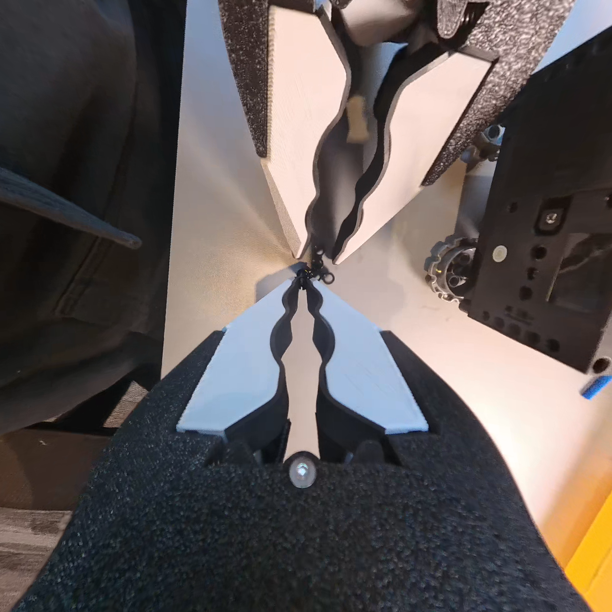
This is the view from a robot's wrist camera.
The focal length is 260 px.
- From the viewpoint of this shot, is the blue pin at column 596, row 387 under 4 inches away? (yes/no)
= no
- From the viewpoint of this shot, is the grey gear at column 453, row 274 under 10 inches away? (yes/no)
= yes
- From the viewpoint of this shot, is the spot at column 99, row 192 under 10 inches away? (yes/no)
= yes
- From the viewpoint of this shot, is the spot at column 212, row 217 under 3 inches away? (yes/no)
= no
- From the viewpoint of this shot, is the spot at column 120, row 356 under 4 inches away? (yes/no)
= no
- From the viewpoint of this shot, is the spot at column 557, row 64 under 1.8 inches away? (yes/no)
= no
